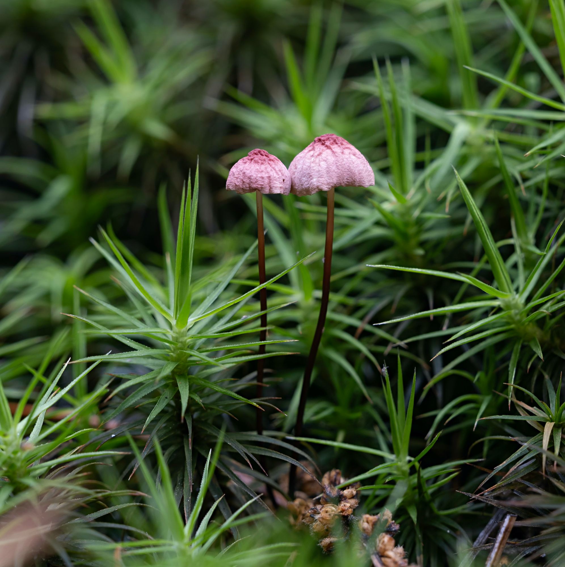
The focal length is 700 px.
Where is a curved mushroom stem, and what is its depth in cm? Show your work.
Position in the image: (315, 335)
Edges: (290, 496), (333, 190)
Size in pixels = √((333 − 290)² + (496 − 190)²) = 309 px
Actual size ≈ 3.8 cm
Depth = focal length × actual size ÷ size in pixels = 700 × 3.8 ÷ 309 = 8.6 cm
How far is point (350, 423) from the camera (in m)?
0.096
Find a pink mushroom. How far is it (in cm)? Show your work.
Position in the image: (313, 179)
Edges: (291, 496), (333, 133)
Size in pixels = √((333 − 291)² + (496 − 133)²) = 365 px
Actual size ≈ 4.1 cm
Depth = focal length × actual size ÷ size in pixels = 700 × 4.1 ÷ 365 = 7.9 cm
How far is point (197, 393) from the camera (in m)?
0.086
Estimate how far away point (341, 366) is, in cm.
9.9
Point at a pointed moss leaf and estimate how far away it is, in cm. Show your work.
Position in the image: (486, 239)
Edges: (454, 169), (510, 292)
Size in pixels = √((510 − 454)² + (292 − 169)²) = 135 px
Actual size ≈ 1.6 cm
Depth = focal length × actual size ÷ size in pixels = 700 × 1.6 ÷ 135 = 8.3 cm
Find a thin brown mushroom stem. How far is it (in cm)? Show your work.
Position in the image: (262, 325)
Edges: (259, 191), (273, 506)
Size in pixels = √((273 − 259)² + (506 − 191)²) = 315 px
Actual size ≈ 3.9 cm
Depth = focal length × actual size ÷ size in pixels = 700 × 3.9 ÷ 315 = 8.7 cm
